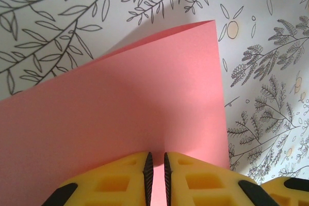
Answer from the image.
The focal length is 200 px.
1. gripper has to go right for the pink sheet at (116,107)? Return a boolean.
False
